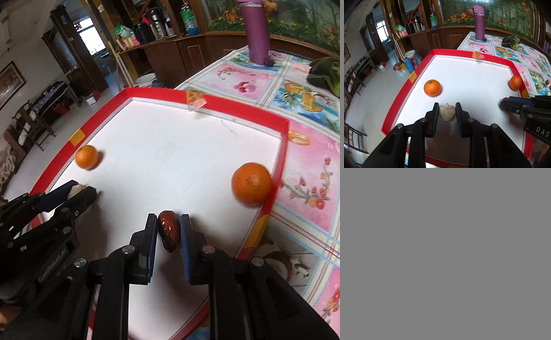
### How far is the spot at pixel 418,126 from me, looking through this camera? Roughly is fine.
66 mm

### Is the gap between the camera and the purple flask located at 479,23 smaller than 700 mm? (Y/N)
Y

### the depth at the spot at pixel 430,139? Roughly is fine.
99 mm

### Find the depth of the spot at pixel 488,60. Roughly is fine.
203 mm

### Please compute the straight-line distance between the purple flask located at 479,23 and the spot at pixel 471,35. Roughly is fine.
125 mm

